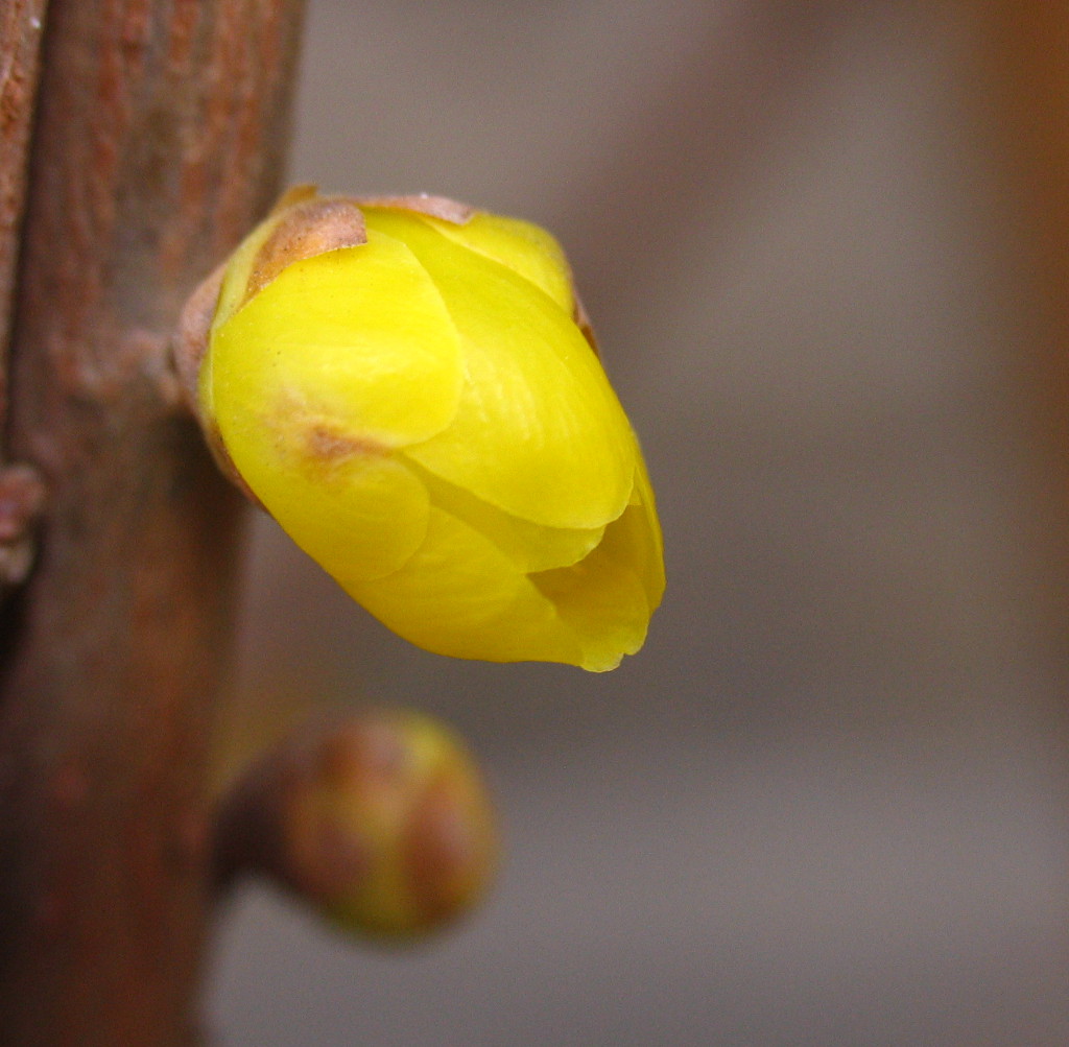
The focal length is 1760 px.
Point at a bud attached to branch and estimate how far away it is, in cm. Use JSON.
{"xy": [432, 426], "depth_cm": 4.0}
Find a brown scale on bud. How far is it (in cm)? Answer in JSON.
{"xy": [305, 234], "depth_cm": 4.3}
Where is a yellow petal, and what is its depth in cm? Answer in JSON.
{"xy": [522, 395], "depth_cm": 4.0}
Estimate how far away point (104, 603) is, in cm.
5.6
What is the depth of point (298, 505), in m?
0.04
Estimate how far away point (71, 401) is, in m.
0.05
